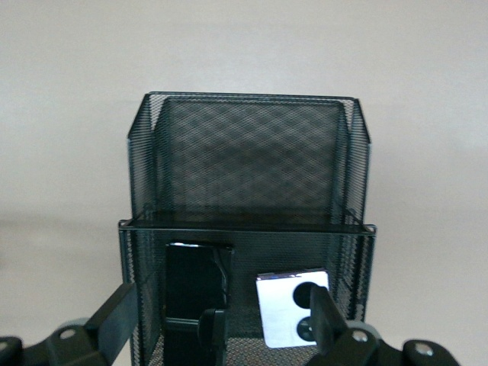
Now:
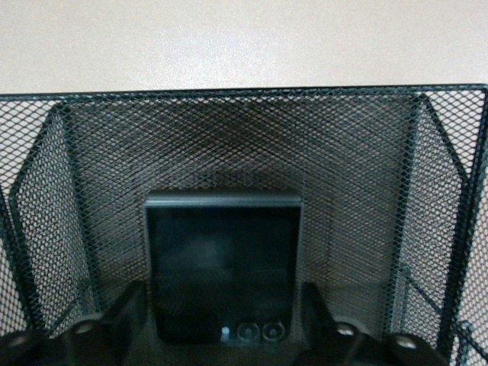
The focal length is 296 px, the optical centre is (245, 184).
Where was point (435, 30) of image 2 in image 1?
[351, 72]
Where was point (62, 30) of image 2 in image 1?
[171, 64]
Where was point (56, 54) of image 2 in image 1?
[167, 75]
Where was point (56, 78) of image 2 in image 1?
[165, 86]
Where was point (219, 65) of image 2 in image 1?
[243, 84]
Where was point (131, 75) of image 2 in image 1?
[200, 87]
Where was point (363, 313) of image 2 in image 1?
[315, 225]
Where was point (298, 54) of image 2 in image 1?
[282, 81]
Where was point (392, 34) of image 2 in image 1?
[329, 73]
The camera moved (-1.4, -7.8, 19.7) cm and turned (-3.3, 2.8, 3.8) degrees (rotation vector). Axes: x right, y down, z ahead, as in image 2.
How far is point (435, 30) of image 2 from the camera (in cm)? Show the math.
In image 1: (351, 72)
Lens distortion: small
Without the rotation = (351, 72) rotated by (3.3, -2.8, -3.8) degrees = (329, 48)
Parallax in x = 329 − 435 = -106 px
Pixels from centre = 329 − 245 = 84 px
Depth = (focal length × move right − pixels from centre × move ahead) / parallax = (296 × (-1.4) − 84 × 19.7) / (-106) = (-414.4 − 1654.8) / (-106) = -2069.2 / (-106) = 19.5 cm
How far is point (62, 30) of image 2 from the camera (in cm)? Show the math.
In image 1: (171, 64)
Lens distortion: small
Without the rotation = (171, 64) rotated by (3.3, -2.8, -3.8) degrees = (145, 48)
Parallax in x = 145 − 62 = 83 px
Pixels from centre = 145 − 245 = -100 px
Depth = (focal length × move right − pixels from centre × move ahead) / parallax = (296 × (-1.4) − (-100) × 19.7) / 83 = (-414.4 − (-1970)) / 83 = 1555.6 / 83 = 18.7 cm
